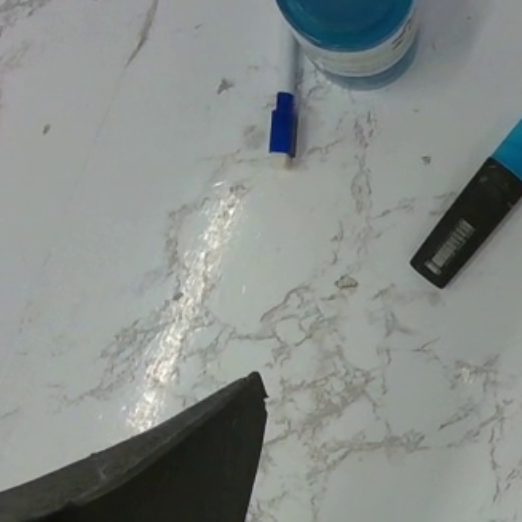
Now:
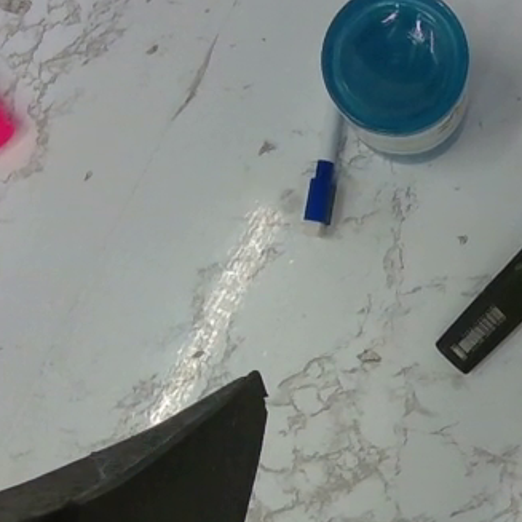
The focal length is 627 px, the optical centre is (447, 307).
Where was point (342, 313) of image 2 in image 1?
[315, 242]
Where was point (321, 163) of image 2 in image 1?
[281, 95]
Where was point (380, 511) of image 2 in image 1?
[371, 431]
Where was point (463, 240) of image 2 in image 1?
[427, 160]
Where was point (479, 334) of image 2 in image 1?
[451, 248]
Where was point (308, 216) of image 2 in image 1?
[273, 148]
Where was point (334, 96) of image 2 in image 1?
[287, 15]
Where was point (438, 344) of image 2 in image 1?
[412, 262]
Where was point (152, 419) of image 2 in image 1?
[137, 367]
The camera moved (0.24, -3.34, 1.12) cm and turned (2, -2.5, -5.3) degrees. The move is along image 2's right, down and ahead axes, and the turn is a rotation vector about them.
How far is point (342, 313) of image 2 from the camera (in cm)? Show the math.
Match in image 1: (315, 242)
Lens distortion: small
With the camera's turn undone = (315, 242) rotated by (-2, 2.5, 5.3) degrees = (349, 254)
Parallax in y = 254 - 313 = -59 px
Pixels from centre = 254 - 307 = -53 px
Depth = (focal length · move down - pixels from centre · move ahead) / parallax = (627 · (-3.34) - (-53) · 1.12) / (-59) = (-2094.18 - (-59.36)) / (-59) = -2034.82 / (-59) = 34.5 cm
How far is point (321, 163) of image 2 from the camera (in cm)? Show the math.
Match in image 1: (281, 95)
Lens distortion: small
With the camera's turn undone = (281, 95) rotated by (-2, 2.5, 5.3) degrees = (330, 108)
Parallax in y = 108 - 163 = -55 px
Pixels from centre = 108 - 307 = -199 px
Depth = (focal length · move down - pixels from centre · move ahead) / parallax = (627 · (-3.34) - (-199) · 1.12) / (-55) = (-2094.18 - (-222.88)) / (-55) = -1871.3 / (-55) = 34.0 cm
